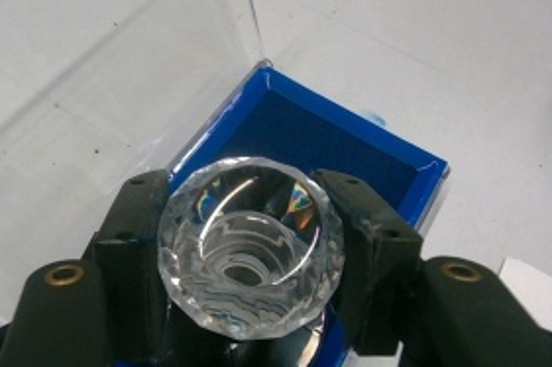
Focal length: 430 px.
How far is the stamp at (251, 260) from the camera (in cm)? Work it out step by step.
True span ≈ 4.3 cm
Opposite edges: (251, 157), (251, 340)
Span in the image = 340 − 157 = 183 px
Distance from the camera = focal length × true span ÷ span in the image = 430 × 4.3 ÷ 183 = 10.1 cm
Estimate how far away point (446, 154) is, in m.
0.181
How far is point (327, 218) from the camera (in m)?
0.095
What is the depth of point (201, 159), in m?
0.153
